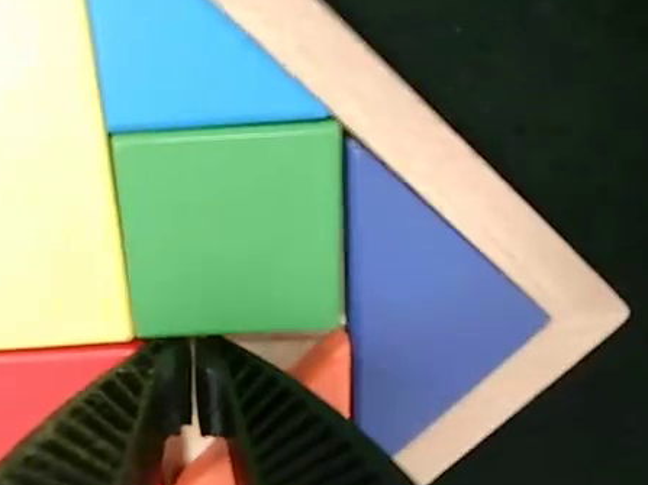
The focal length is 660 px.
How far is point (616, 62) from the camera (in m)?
0.109
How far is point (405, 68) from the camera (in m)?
0.108
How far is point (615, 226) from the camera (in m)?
0.119
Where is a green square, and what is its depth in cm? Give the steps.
Pixel: (229, 210)
Edges: (123, 238), (340, 224)
Size in the image = √((340 − 123)² + (238 − 224)²) = 217 px
True size ≈ 3.8 cm
Depth = focal length × true size ÷ size in the image = 660 × 3.8 ÷ 217 = 11.6 cm
